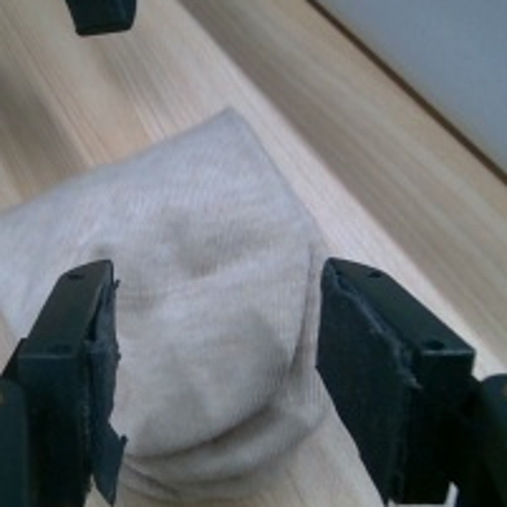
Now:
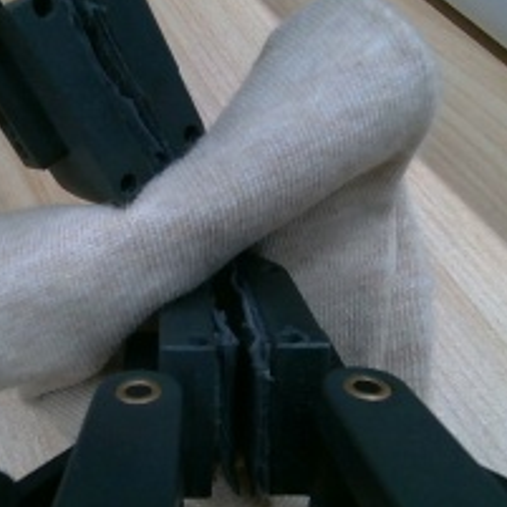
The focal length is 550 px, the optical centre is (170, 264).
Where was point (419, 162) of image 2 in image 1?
[354, 200]
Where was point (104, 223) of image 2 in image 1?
moved
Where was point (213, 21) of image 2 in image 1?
[187, 73]
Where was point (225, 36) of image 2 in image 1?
[198, 87]
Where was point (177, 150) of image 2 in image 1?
moved
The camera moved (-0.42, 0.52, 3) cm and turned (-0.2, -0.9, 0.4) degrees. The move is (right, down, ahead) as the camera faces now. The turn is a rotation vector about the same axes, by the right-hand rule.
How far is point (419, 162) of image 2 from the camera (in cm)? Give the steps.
Match in image 1: (354, 200)
Lens distortion: small
Without the rotation = (354, 200) rotated by (0.2, 0.9, -0.4) degrees = (363, 196)
Shift in x = 363 − 419 = -56 px
Pixels from centre = 363 − 170 = 193 px
Depth = (focal length × move right − pixels from centre × move ahead) ÷ shift = (550 × (-0.42) − 193 × 3) ÷ (-56) = (-231 − 579) ÷ (-56) = -810 ÷ (-56) = 14.5 cm
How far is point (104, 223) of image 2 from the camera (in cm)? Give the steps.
Match in image 1: it moved, so can't triangulate
Depth by eye ≈ 7.5 cm
